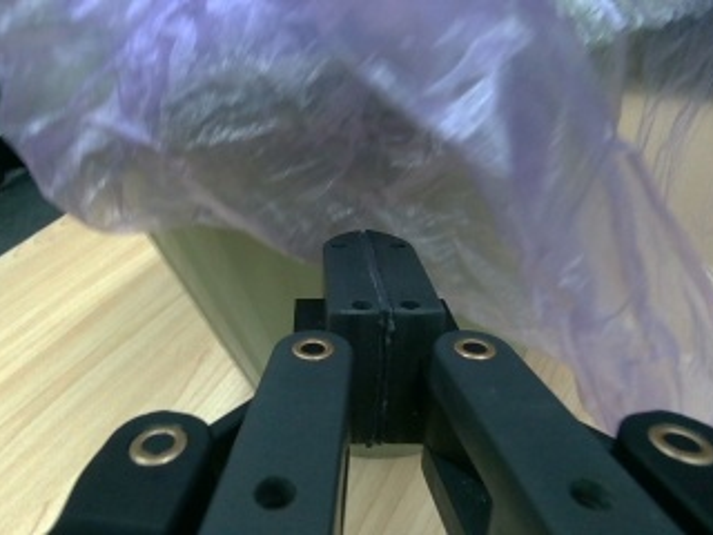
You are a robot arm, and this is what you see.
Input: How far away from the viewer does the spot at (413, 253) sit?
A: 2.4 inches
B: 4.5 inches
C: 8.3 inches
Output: B
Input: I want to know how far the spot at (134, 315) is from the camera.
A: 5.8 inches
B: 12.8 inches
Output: B
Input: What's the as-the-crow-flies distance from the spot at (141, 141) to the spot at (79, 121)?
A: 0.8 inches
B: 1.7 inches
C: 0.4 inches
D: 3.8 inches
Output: A
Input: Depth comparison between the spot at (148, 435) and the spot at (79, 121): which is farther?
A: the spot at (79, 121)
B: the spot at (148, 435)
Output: A
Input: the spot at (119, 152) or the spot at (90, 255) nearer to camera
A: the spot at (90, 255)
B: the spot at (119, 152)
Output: B
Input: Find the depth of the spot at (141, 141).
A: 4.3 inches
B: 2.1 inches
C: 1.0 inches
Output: A
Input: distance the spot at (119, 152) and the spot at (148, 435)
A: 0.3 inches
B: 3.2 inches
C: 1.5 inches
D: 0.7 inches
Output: B
